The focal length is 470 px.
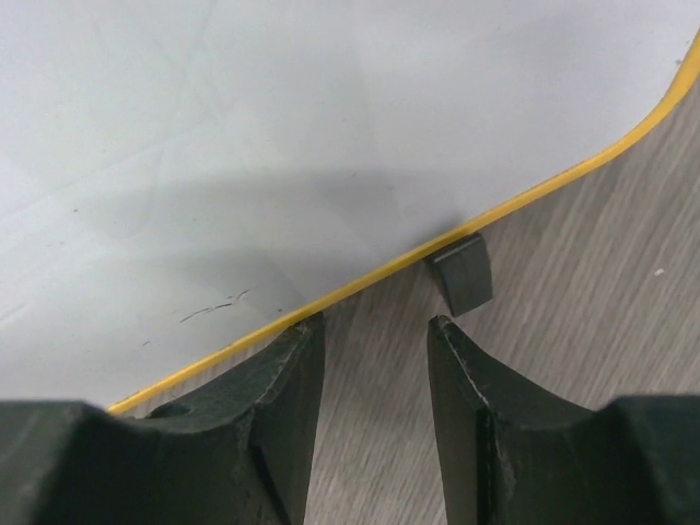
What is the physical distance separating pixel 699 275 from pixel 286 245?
0.448 ft

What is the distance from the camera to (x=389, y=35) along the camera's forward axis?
126mm

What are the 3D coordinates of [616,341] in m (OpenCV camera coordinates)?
(0.092, 0.027, 0.155)

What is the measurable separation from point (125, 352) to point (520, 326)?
127 millimetres

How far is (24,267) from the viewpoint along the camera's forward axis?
14.8 centimetres

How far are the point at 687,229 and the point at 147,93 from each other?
0.168 metres

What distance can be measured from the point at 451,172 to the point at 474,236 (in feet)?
0.066

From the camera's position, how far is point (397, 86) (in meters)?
0.130

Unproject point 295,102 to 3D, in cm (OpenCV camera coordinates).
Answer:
(-1.5, -4.4, 13.1)

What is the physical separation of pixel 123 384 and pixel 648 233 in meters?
0.176

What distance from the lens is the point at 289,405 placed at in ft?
0.313

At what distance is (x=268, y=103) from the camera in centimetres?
13.1

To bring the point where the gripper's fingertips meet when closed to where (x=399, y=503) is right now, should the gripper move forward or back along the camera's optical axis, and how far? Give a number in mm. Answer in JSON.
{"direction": "forward", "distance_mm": 23}

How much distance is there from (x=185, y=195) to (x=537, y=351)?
122 mm

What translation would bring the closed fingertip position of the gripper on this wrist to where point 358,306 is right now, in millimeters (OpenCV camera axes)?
(-5, -6, 2)

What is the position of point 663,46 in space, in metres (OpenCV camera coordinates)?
(0.090, -0.062, 0.129)

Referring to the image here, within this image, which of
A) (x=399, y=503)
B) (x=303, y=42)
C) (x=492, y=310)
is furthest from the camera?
(x=399, y=503)

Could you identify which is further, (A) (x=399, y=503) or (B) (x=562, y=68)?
(A) (x=399, y=503)

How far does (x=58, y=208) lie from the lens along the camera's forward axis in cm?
14.2

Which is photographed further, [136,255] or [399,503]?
[399,503]

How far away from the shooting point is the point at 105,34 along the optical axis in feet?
0.412

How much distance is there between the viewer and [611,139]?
0.446 feet

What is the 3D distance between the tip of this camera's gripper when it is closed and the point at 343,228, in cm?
3.2

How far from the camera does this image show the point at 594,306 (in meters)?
0.152

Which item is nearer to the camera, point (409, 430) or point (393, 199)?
point (393, 199)

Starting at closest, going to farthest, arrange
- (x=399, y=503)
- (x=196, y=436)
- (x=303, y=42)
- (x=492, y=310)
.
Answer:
(x=196, y=436)
(x=303, y=42)
(x=492, y=310)
(x=399, y=503)

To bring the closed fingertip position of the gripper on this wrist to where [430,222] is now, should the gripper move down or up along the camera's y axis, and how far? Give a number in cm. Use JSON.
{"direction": "up", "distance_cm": 3.2}
